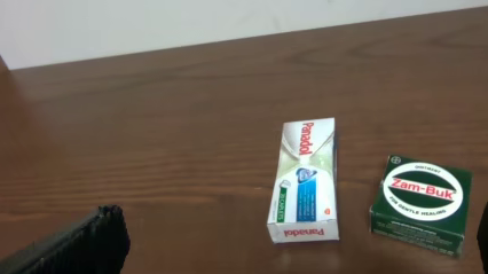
In a list sorted by increasing x-coordinate, would an object exactly at the image centre come before or after the dark green square box @ (420,204)?
Answer:
Before.
If the dark green square box @ (420,204) had to be moved to sit on the centre marker, should it go left or right?
Answer:
Left.
